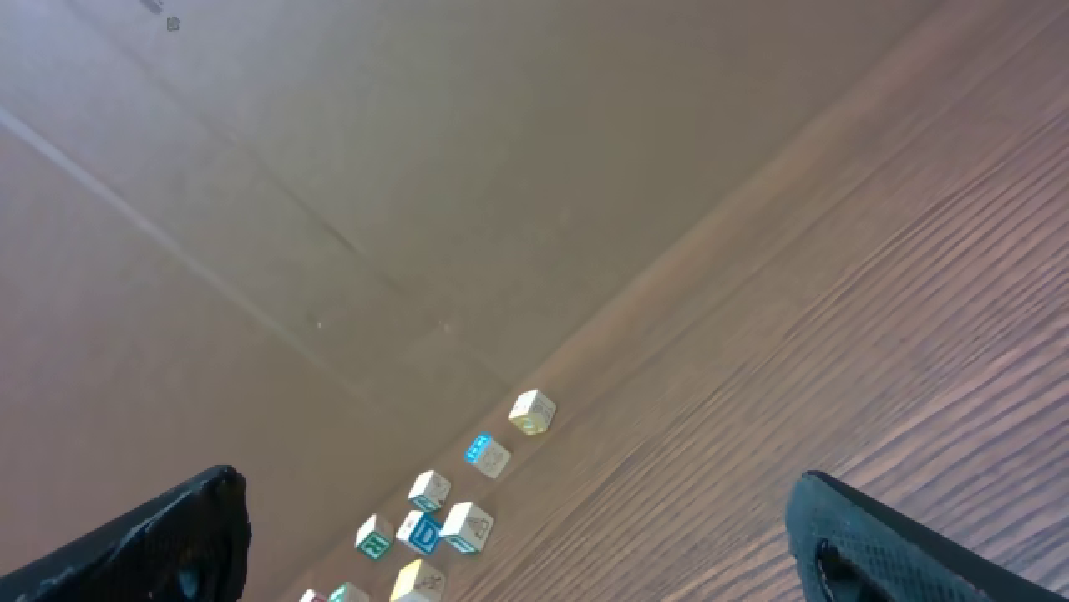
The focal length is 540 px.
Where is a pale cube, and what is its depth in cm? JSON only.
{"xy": [531, 412], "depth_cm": 52.7}
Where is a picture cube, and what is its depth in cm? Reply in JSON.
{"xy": [470, 524], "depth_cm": 47.2}
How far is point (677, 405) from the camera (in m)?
0.413
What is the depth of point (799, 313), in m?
0.381
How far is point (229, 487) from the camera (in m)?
0.089
